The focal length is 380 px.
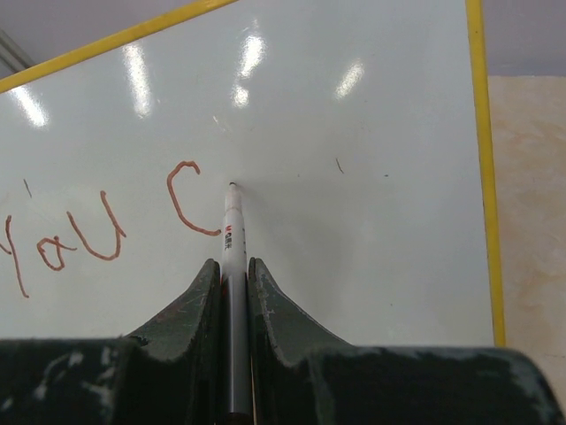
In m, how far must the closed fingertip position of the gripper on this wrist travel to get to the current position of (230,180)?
0.072

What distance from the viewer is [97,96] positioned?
188mm

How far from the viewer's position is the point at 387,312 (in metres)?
0.243

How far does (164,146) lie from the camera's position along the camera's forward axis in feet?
0.656

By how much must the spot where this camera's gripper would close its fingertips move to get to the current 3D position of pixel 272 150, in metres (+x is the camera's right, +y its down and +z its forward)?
(0.012, -0.054, 0.053)

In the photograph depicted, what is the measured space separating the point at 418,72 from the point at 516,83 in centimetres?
28.8

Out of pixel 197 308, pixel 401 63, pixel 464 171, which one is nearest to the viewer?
pixel 197 308

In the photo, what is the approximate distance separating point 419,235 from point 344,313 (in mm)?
67

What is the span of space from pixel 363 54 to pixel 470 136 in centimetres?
6.8

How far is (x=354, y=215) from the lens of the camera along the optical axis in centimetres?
21.6

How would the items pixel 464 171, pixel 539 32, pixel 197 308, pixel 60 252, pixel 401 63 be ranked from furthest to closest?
pixel 539 32, pixel 60 252, pixel 464 171, pixel 401 63, pixel 197 308

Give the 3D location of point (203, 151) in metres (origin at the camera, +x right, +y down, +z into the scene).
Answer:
(-0.042, -0.032, 0.201)

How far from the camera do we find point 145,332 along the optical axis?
77 millimetres

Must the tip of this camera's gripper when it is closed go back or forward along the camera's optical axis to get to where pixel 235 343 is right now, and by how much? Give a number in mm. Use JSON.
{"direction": "back", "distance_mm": 50}

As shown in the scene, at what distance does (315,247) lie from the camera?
8.83 inches

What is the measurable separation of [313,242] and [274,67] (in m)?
0.097

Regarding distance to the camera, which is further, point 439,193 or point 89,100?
point 439,193

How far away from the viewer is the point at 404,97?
7.47 inches

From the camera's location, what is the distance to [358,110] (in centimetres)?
19.2

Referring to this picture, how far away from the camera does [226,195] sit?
19.9cm

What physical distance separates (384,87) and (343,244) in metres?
0.087

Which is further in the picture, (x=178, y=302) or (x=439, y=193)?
(x=439, y=193)

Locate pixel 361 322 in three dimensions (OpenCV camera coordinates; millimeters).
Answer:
(49, 70, 247)

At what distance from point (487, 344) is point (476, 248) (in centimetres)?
7.5

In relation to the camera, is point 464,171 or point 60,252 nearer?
point 464,171

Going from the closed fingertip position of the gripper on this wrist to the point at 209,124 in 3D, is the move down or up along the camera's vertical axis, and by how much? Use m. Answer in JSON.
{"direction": "up", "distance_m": 0.067}

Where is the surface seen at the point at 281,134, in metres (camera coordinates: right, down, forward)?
(-0.001, -0.040, 0.197)
